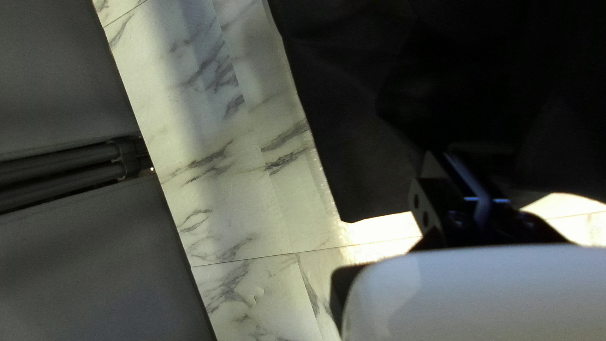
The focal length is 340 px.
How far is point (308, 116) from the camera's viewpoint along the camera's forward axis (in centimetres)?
32.2

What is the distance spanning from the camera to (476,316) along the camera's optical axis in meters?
0.067

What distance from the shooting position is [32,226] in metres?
0.333

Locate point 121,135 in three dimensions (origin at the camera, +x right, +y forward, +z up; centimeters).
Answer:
(-22.5, 42.5, 5.4)

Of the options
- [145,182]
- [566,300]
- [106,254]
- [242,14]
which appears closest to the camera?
[566,300]

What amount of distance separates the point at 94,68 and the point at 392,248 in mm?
395

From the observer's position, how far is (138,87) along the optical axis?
409mm

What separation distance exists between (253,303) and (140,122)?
0.257 m

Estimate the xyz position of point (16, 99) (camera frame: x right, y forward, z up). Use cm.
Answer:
(-28.1, 33.8, 7.9)

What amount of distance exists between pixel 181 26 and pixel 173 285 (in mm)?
313

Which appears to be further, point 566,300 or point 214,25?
point 214,25

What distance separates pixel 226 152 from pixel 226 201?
2.24 inches

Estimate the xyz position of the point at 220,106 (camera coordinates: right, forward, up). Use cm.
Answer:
(-9.0, 37.1, 7.8)

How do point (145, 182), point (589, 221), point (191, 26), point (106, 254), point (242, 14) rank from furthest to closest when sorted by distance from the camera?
point (145, 182) → point (106, 254) → point (191, 26) → point (242, 14) → point (589, 221)

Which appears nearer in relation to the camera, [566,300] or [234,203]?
[566,300]

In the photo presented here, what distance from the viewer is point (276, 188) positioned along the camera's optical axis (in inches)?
14.44

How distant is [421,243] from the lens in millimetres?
106

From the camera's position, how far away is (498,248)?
85mm

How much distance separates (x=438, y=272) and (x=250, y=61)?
1.025 feet

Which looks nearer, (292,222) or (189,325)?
(292,222)

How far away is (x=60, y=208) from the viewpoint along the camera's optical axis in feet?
1.173

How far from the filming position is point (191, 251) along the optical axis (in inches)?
17.11

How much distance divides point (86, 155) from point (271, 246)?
0.747 ft
